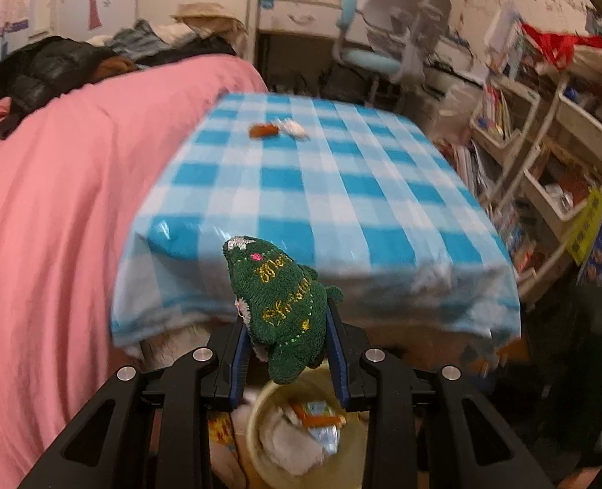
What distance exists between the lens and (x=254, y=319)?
0.301 feet

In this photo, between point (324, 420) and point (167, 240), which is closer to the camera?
point (167, 240)

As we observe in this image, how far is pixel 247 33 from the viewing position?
893 mm

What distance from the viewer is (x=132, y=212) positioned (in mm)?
248

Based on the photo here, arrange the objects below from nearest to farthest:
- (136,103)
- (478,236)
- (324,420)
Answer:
1. (478,236)
2. (136,103)
3. (324,420)

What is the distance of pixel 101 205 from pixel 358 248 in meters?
0.28

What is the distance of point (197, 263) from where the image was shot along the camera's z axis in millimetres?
232

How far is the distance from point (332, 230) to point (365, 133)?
305mm

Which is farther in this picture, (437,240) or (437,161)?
(437,161)

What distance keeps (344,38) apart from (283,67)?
84.4 cm

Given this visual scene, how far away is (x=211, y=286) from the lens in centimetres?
25.2

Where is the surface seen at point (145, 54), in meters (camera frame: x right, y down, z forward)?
(-0.576, -0.723, 0.647)

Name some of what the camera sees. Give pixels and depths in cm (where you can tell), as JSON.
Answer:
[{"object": "white wad", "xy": [294, 128], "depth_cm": 40.8}, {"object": "cream trash bin", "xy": [254, 425], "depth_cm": 26.6}, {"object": "pink bedspread", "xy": [44, 202]}]

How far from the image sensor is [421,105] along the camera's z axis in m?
1.08

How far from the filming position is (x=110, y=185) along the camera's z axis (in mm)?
238

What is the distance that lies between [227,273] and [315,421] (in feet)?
1.30

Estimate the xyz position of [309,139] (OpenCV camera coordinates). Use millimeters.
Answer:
(16, -177, 413)

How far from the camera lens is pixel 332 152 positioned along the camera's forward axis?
15.52 inches
